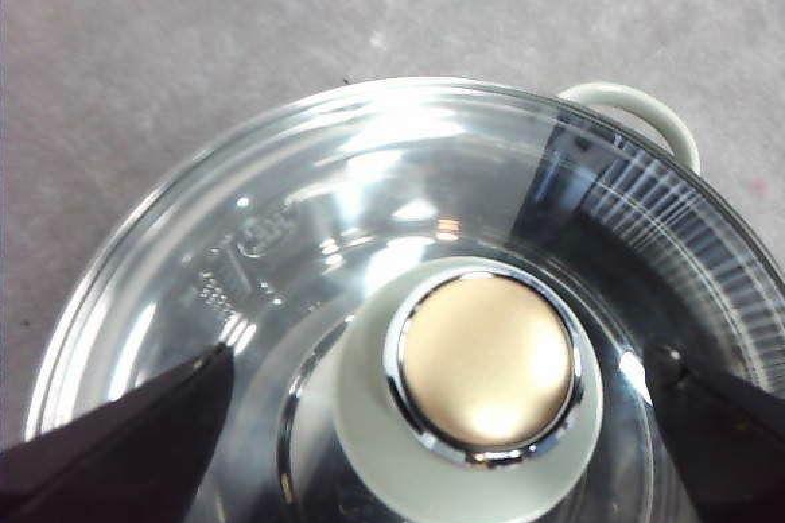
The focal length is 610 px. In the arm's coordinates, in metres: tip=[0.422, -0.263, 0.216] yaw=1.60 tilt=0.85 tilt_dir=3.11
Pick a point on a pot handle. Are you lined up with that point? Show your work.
Pot handle: at (598, 93)
Where the gripper would land if lowered vertically: (437, 367)
Error right in the image ≈ 0.075 m
Error up in the image ≈ 0.143 m
Image right, in the arm's axes = (cos(yaw), sin(yaw)) = (cos(1.60), sin(1.60)) = (-0.029, 1.000)
Image up, in the arm's axes = (-sin(yaw), cos(yaw)) = (-1.000, -0.029)
Move = error right × image right + error up × image up = 0.075 × (-0.029, 1.000) + 0.143 × (-1.000, -0.029) = (-0.145, 0.071) m
New position = tip + move = (0.422, -0.263) + (-0.145, 0.071) = (0.277, -0.192) m
Distance to move = √((-0.145)² + 0.071²) = 0.161 m
Lined up (within 0.02 m)? 0.161 ≥ 0.02, so no
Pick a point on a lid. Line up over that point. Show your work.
Lid: at (265, 250)
Where the gripper would land if lowered vertically: (437, 367)
Error right in the image ≈ -0.062 m
Error up in the image ≈ 0.069 m
Image right, in the arm's axes = (cos(yaw), sin(yaw)) = (cos(1.60), sin(1.60)) = (-0.029, 1.000)
Image up, in the arm's axes = (-sin(yaw), cos(yaw)) = (-1.000, -0.029)
Move = error right × image right + error up × image up = -0.062 × (-0.029, 1.000) + 0.069 × (-1.000, -0.029) = (-0.067, -0.064) m
New position = tip + move = (0.422, -0.263) + (-0.067, -0.064) = (0.355, -0.327) m
Distance to move = √((-0.067)² + (-0.064)²) = 0.093 m
Already lined up (within 0.02 m)? 0.093 ≥ 0.02, so no
